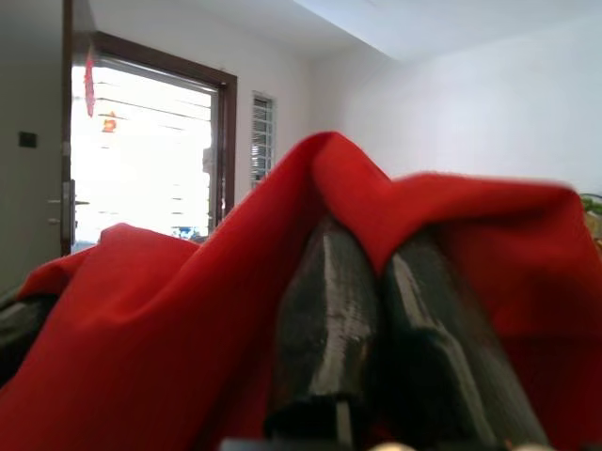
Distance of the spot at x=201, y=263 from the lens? 0.077 metres
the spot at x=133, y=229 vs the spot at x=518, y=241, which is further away the spot at x=133, y=229
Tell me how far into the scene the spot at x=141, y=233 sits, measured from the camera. 0.107 metres
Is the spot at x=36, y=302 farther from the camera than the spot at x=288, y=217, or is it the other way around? the spot at x=36, y=302
